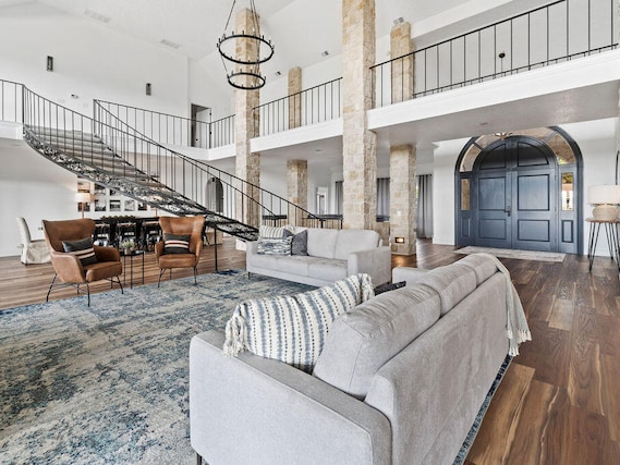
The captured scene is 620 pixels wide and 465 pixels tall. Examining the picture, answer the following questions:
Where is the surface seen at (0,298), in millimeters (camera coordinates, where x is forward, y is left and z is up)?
(4005, 3755, -806)

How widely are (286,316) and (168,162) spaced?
10478 mm

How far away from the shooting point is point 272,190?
12817mm

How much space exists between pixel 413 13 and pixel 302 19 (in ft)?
9.39

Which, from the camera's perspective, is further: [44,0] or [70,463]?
[44,0]

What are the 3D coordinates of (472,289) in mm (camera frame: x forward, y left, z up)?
(1882, -887, -310)

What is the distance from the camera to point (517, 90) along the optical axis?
4.65 metres

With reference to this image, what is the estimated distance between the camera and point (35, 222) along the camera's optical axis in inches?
319

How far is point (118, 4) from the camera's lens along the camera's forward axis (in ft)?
27.2

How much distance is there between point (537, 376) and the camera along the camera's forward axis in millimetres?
2294

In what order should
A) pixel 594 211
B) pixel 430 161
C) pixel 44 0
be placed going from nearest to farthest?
pixel 594 211
pixel 44 0
pixel 430 161

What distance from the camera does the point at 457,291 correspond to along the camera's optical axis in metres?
1.67

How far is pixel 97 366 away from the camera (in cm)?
236

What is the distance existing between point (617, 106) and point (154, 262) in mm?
8056

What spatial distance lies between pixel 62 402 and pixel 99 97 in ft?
32.0

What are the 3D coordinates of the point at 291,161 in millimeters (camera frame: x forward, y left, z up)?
(10308, 574, 2157)

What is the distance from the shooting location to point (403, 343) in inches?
46.1

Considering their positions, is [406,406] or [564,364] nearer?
[406,406]

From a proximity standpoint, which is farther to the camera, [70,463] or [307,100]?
[307,100]

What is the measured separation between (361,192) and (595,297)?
12.0ft

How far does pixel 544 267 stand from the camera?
19.8 ft

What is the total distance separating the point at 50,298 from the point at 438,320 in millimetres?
4543

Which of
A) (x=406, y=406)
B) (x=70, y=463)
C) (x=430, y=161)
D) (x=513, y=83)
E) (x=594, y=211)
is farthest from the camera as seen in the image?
(x=430, y=161)
